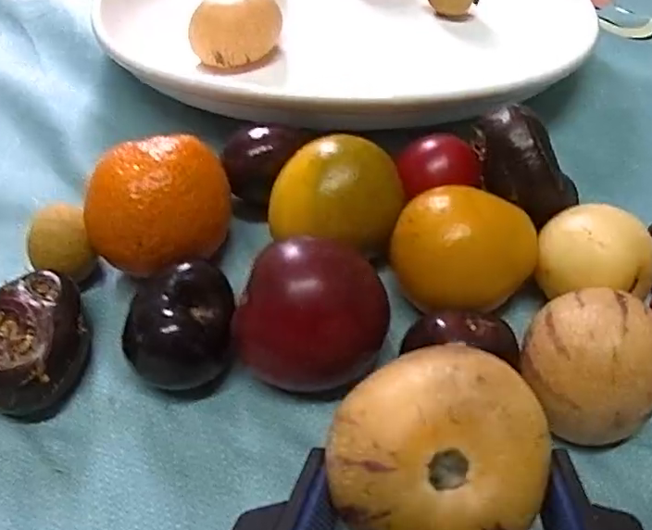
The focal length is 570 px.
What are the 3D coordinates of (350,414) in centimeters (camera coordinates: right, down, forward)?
(0.4, 2.8, 10.6)

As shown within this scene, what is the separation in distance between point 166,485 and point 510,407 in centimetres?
8.8

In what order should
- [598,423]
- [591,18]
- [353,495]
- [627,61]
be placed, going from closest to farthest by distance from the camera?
[353,495] → [598,423] → [591,18] → [627,61]

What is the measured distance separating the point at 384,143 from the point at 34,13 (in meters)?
0.273

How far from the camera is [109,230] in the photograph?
155mm

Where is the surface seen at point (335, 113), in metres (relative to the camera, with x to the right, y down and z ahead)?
(0.002, -0.052, 0.192)

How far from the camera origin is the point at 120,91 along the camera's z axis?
24.8 cm

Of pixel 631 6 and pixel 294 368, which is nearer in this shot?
pixel 294 368

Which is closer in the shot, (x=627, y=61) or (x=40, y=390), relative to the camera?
(x=40, y=390)

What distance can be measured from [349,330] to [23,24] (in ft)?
1.058

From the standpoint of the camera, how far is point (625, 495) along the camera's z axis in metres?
0.125

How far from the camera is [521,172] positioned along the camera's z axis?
0.544 ft

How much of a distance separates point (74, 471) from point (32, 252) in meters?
0.070

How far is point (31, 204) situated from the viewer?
202 millimetres

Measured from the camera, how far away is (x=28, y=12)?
1.055ft

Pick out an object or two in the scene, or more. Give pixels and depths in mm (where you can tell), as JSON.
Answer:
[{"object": "tan round fruit", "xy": [437, 456], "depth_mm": 97}, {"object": "white oval plate", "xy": [530, 71]}]

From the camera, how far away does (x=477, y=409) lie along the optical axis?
10.0 cm

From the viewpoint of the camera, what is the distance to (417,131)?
224 millimetres
